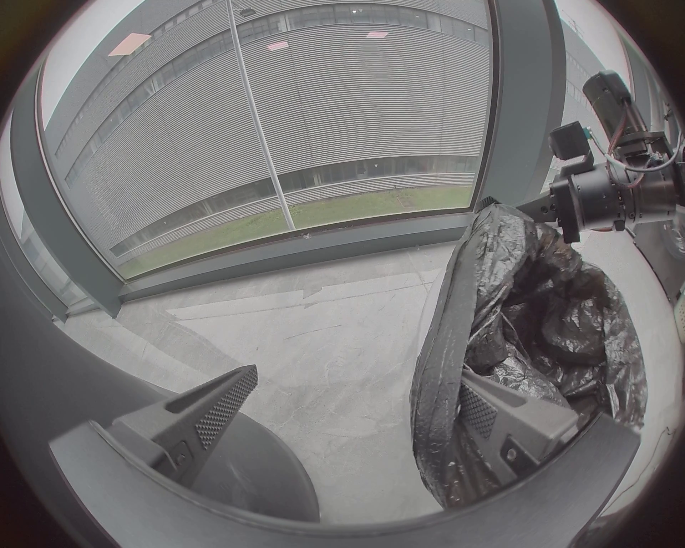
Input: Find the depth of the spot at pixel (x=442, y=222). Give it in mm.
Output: around 452 mm
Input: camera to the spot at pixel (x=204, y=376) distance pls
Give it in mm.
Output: around 300 mm
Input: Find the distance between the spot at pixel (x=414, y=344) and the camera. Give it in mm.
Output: around 309 mm
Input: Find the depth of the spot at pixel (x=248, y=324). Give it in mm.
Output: around 376 mm
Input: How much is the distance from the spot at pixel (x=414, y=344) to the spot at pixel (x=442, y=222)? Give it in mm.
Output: around 332 mm
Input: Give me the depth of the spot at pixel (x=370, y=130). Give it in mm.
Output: around 334 mm
